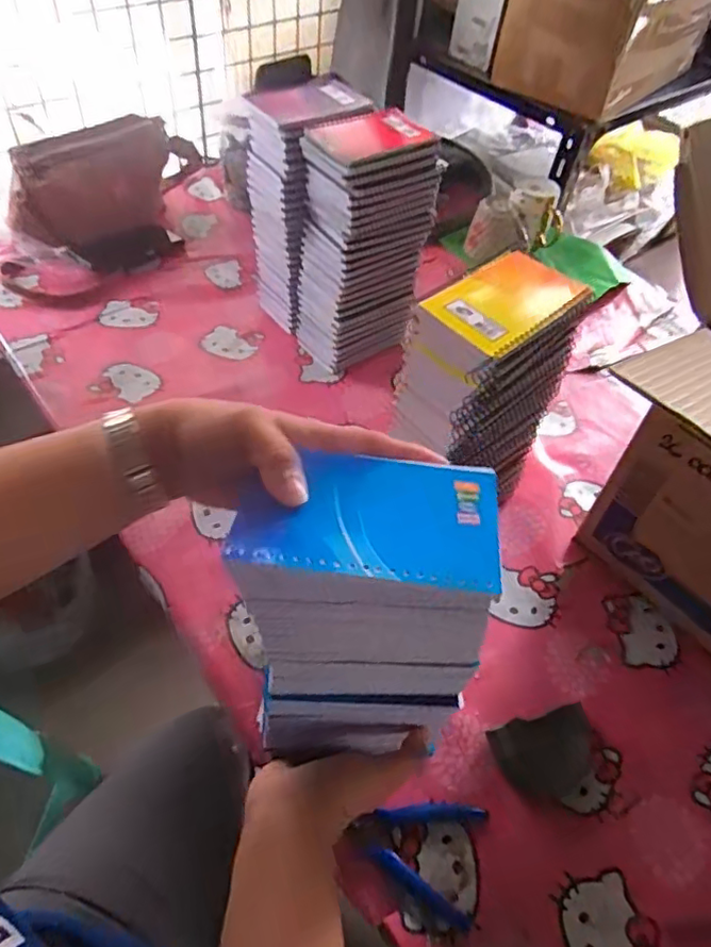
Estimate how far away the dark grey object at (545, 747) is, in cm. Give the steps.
Endpoints: (487, 741), (592, 741)
Actual span ~ 9.3 cm
Span in pixels = 592 - 487 = 105 px
Focal length ~ 620 px
Depth = focal length * actual span / span in pixels = 620 * 9.3 / 105 = 54.9 cm
